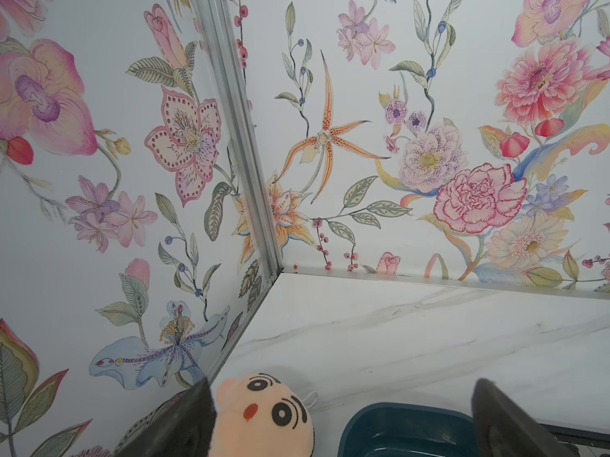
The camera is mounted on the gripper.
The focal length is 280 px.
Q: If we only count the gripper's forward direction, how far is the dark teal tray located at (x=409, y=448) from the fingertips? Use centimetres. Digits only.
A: 12.4
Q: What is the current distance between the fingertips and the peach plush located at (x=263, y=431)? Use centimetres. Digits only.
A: 23.9
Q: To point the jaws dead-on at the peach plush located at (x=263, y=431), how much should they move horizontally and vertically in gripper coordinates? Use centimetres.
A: left: 7.8; down: 19.9
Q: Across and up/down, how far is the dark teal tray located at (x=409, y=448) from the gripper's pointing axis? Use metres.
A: right: 0.079; down: 0.262
